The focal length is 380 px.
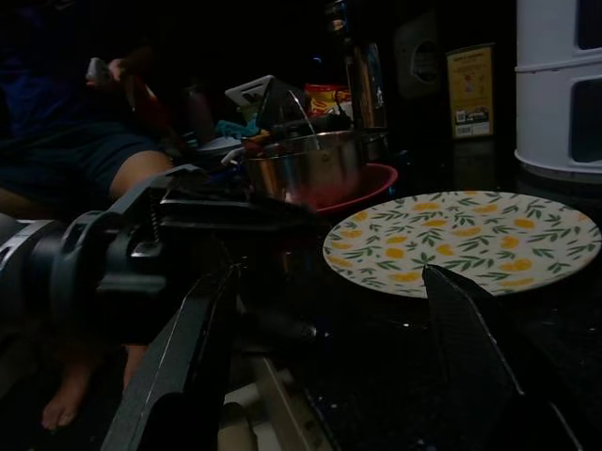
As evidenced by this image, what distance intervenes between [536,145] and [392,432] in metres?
0.357

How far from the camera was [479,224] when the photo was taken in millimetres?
310

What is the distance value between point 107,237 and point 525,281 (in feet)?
0.719

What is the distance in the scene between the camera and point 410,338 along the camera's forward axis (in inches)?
7.84

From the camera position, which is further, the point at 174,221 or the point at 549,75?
the point at 549,75

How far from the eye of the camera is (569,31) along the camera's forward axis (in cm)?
33.0

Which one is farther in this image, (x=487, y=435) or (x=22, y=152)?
(x=22, y=152)

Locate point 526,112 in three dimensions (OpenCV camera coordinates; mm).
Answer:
(238, -114, 405)

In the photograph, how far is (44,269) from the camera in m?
0.171

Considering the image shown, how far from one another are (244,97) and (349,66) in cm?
60.5

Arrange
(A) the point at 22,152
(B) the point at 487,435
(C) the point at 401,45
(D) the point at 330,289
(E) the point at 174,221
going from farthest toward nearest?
(A) the point at 22,152, (C) the point at 401,45, (D) the point at 330,289, (E) the point at 174,221, (B) the point at 487,435

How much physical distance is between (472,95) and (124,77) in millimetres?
781

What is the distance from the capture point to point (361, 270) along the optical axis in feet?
0.908

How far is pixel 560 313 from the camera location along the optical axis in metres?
0.193

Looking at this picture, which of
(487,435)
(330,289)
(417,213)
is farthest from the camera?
(417,213)

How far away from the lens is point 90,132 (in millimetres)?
911

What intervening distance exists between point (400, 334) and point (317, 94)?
0.901 meters

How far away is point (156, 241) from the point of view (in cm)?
16.5

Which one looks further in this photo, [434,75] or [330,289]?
[434,75]

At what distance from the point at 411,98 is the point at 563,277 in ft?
1.533

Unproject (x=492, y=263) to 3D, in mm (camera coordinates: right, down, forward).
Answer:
(124, 28, 249)

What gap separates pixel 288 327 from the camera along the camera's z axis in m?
0.207

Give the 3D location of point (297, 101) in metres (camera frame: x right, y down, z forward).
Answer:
(-0.009, -0.317, 1.030)
